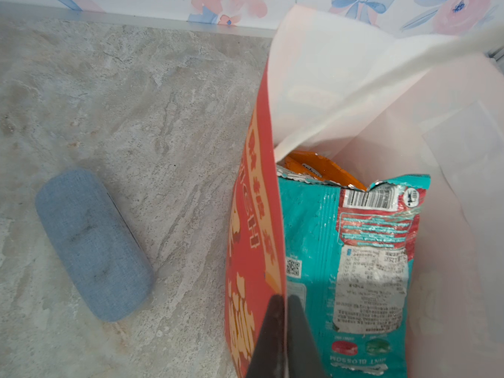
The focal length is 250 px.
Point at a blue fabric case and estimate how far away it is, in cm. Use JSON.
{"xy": [109, 269], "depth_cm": 24.7}
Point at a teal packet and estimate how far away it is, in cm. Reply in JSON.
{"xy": [349, 231], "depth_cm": 16.2}
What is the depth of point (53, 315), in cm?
24.9
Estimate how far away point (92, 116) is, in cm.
33.1
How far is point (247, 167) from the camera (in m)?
0.109
